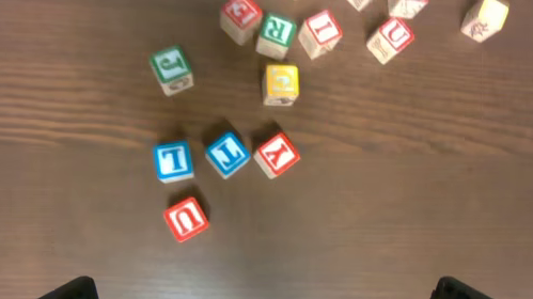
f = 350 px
Input: Is the green-edged block at column 279, row 27 the wrong answer to 'which is more to the left in this image, the green-edged block at column 279, row 27 or the blue block at column 172, row 153?'
Output: yes
Input: Tap the green-edged block at column 279, row 27 on its side nearest the blue block at column 172, row 153. Does it scoot right or left as the camera sees it?
Output: right
